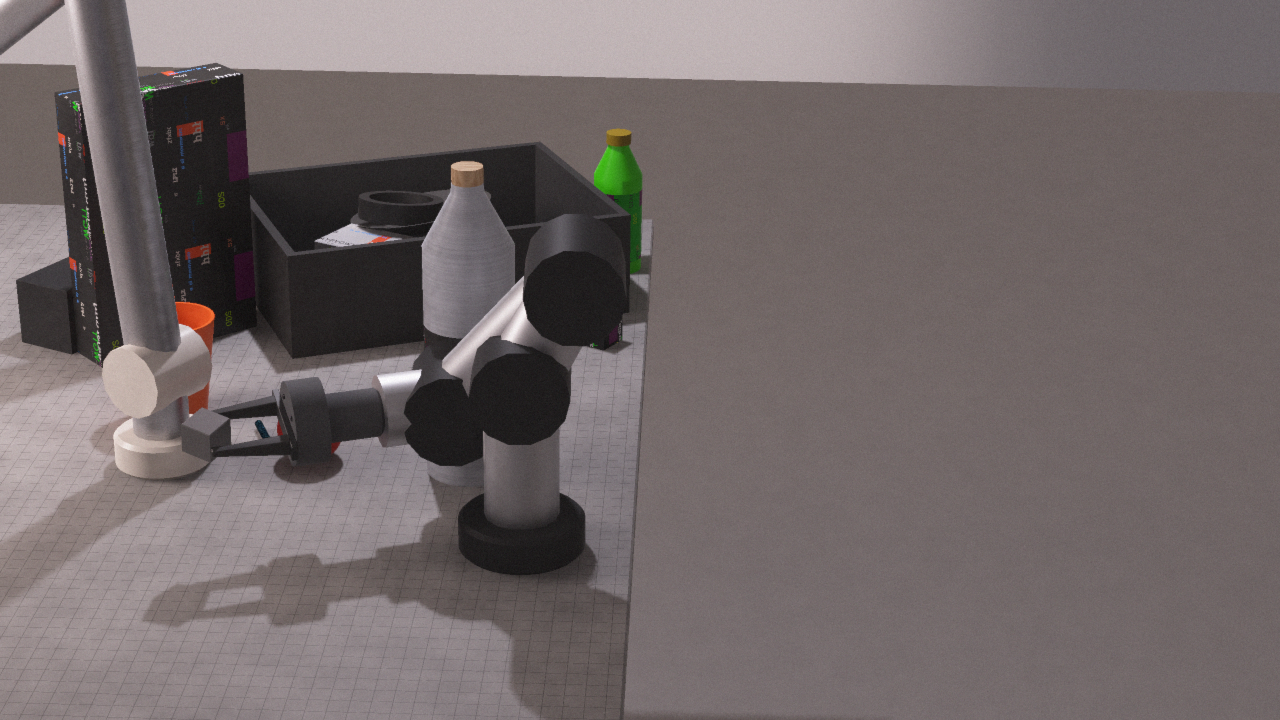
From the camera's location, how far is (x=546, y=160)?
2720 mm

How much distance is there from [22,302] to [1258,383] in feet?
10.19

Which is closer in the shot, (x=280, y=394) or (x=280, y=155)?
(x=280, y=394)

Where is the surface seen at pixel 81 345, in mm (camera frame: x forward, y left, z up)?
(2405, 612, 16)

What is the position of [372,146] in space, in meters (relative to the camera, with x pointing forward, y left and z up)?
(6.247, 0.761, 0.608)

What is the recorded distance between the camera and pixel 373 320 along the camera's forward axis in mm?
2432

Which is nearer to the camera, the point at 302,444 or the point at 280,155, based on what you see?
the point at 302,444

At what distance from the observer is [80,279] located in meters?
2.37

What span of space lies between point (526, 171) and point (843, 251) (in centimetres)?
282.2

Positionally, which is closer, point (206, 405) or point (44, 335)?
point (206, 405)

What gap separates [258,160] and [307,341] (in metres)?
3.80

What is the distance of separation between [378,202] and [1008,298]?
2927mm

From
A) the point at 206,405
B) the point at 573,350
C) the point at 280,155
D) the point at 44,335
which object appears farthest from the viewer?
the point at 280,155

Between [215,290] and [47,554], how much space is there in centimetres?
52.8

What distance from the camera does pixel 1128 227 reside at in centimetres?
570.9

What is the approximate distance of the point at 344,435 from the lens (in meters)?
1.99

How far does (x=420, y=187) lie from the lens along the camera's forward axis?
271.2 cm

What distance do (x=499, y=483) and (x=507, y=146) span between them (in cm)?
87.2

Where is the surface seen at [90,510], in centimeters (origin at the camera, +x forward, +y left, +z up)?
(206.7, 51.8, -14.2)

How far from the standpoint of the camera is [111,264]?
6.821 feet

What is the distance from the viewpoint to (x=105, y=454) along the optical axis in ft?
7.15

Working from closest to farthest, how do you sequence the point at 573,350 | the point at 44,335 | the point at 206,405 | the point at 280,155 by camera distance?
the point at 573,350, the point at 206,405, the point at 44,335, the point at 280,155

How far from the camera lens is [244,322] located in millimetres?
2483
